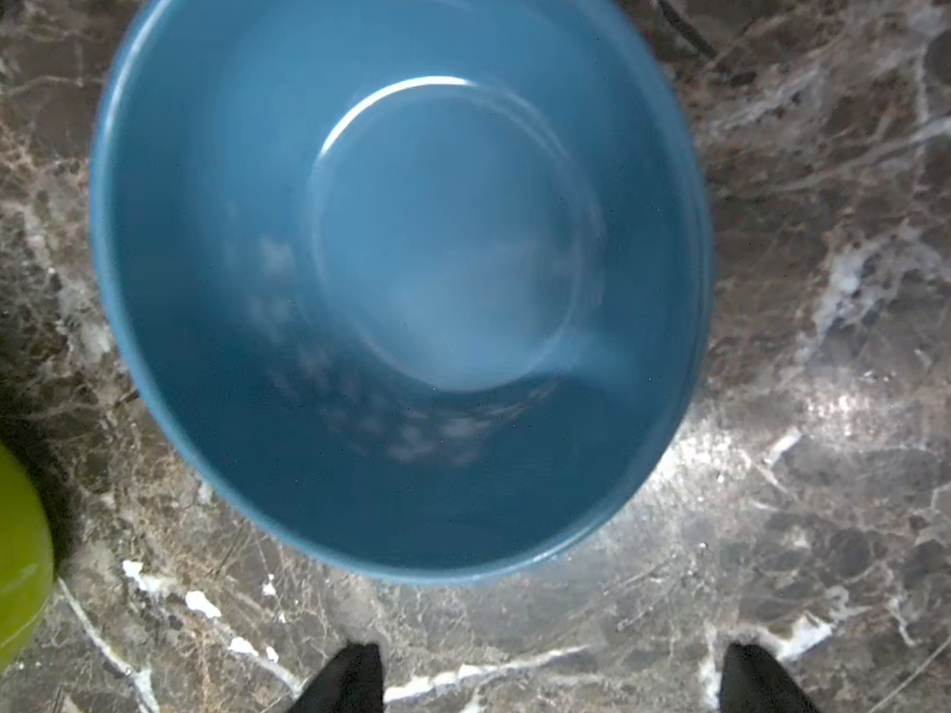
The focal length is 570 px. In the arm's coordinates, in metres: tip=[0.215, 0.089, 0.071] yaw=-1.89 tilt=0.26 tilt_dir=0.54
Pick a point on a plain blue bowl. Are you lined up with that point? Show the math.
Plain blue bowl: at (401, 225)
Spot straight below the gripper: (593, 467)
Offset right in the image ≈ -0.049 m
Offset up in the image ≈ 0.060 m
Image right, in the arm's axes = (cos(yaw), sin(yaw)) = (cos(-1.89), sin(-1.89)) = (-0.314, -0.949)
Image up, in the arm's axes = (-sin(yaw), cos(yaw)) = (0.949, -0.314)
Move = offset right * image right + offset up * image up = -0.049 * (-0.314, -0.949) + 0.060 * (0.949, -0.314) = (0.072, 0.028) m
Target = tip + move = (0.215, 0.089) + (0.072, 0.028) = (0.287, 0.117) m
Length of the move = sqrt(0.072^2 + 0.028^2) = 0.077 m
Lined up (within 0.02 m)? 0.077 >= 0.02, so no
